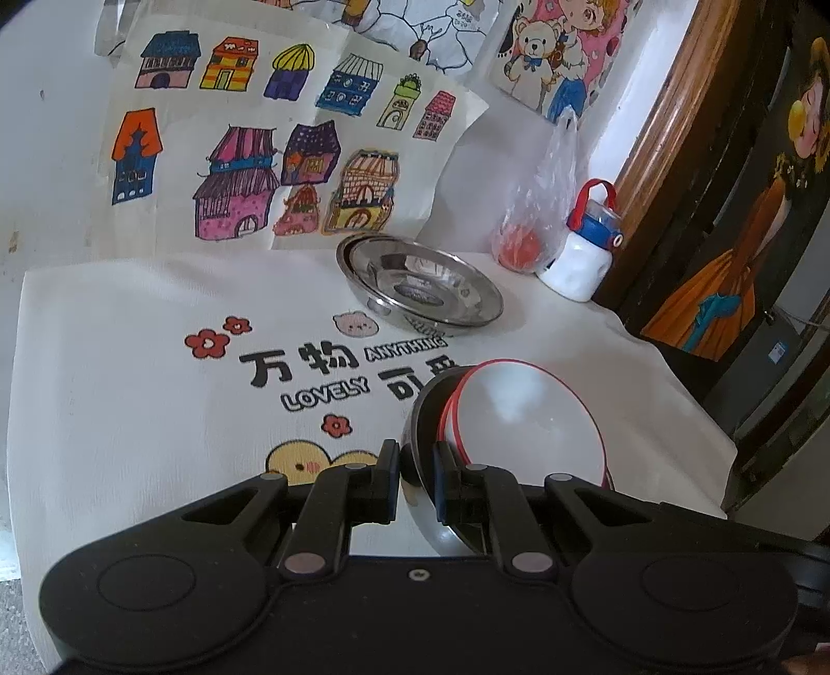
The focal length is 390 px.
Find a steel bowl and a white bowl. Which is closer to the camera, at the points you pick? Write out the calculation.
Steel bowl: at (422, 289), depth ~ 40.4 cm
White bowl: at (514, 418), depth ~ 19.6 cm
Depths: 19.6 < 40.4
Answer: white bowl
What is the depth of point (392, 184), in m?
0.415
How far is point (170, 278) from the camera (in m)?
0.273
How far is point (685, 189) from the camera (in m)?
0.630
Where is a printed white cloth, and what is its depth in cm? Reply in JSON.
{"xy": [160, 380], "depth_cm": 20.3}
